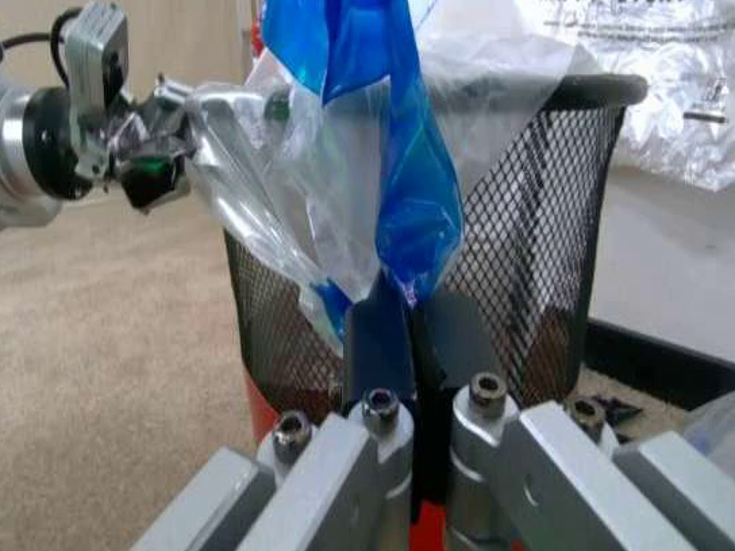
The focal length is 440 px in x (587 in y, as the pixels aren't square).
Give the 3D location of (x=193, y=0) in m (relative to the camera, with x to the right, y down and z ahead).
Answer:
(-0.819, -0.971, 2.049)

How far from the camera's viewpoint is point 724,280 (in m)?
0.42

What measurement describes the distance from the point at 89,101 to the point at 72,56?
0.082ft

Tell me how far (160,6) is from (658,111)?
84.08 inches

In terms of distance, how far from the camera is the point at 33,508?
408 millimetres

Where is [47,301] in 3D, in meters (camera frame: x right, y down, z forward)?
(-0.654, 0.040, 0.873)

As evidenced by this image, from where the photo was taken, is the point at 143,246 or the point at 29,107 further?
the point at 143,246

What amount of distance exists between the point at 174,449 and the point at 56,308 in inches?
21.78

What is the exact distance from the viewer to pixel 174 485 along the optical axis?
428 millimetres

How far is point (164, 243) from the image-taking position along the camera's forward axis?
1.20m

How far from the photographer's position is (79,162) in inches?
12.79

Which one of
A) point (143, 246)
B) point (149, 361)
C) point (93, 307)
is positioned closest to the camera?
point (149, 361)

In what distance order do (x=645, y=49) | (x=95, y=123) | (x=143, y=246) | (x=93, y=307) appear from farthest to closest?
1. (x=143, y=246)
2. (x=93, y=307)
3. (x=645, y=49)
4. (x=95, y=123)

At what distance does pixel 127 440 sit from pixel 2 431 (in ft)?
0.56

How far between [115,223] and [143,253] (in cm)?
43.1

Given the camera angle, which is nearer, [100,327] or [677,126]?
[677,126]

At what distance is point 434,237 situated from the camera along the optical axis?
0.419 ft

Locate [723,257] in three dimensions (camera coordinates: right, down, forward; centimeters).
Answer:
(33.6, -1.3, 42.1)

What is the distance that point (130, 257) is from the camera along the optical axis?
1.12 meters

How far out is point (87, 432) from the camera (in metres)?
0.51

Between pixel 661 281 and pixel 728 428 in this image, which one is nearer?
pixel 728 428

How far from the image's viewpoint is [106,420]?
0.52 m

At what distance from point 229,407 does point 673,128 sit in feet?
1.67
